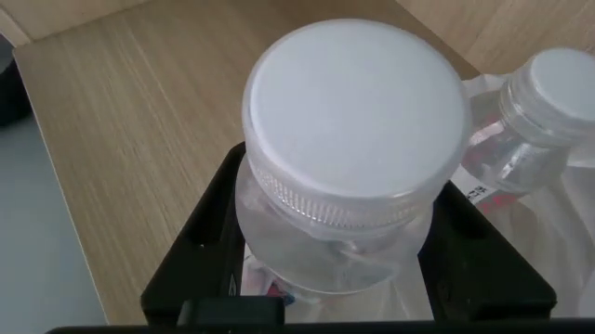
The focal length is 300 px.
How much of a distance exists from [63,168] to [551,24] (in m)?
0.443

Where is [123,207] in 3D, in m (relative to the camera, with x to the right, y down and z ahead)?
(-0.154, 0.037, 0.266)

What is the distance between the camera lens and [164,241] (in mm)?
252

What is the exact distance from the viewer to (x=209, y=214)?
0.300 feet

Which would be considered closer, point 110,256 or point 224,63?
point 110,256

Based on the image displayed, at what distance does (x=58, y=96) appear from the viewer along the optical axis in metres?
0.323

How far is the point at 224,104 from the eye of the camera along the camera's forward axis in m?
0.318

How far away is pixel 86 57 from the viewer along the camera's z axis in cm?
34.9

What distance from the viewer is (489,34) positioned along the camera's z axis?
0.289m

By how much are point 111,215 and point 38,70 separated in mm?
214

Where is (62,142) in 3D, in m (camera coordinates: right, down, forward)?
(-0.232, -0.023, 0.296)

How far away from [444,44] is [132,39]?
366 millimetres

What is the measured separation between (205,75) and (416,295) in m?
0.296

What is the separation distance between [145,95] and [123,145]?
2.48 inches

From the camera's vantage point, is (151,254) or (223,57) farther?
(223,57)

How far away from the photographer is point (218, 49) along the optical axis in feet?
1.162

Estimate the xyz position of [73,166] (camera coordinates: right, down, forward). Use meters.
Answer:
(-0.212, 0.001, 0.284)

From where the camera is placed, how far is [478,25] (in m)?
0.295

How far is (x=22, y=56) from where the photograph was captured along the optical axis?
1.148 feet

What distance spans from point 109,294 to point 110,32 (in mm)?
308
